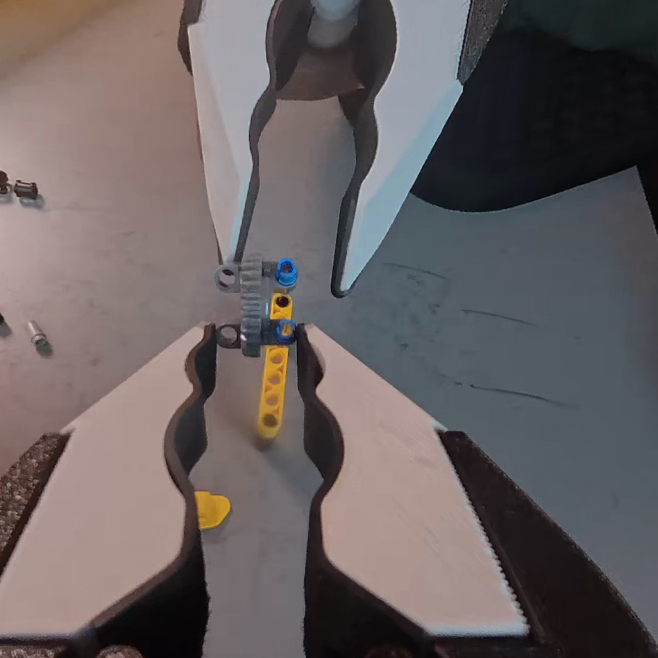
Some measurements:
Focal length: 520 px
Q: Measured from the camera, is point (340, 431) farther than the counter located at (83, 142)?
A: no
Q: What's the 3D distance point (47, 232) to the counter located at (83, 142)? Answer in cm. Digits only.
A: 6
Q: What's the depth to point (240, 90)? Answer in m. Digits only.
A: 0.14
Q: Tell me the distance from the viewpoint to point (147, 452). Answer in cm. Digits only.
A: 9
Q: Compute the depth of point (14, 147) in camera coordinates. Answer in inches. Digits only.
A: 9
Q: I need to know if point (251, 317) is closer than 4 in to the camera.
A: no
